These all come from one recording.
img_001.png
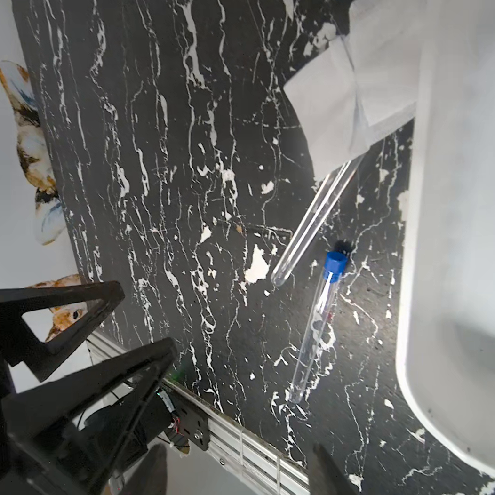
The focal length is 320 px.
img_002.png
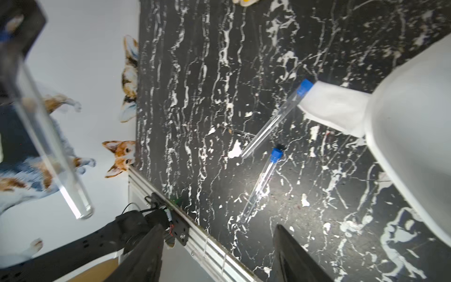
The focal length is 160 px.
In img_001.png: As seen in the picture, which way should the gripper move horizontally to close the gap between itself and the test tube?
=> right
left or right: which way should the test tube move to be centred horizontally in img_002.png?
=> left
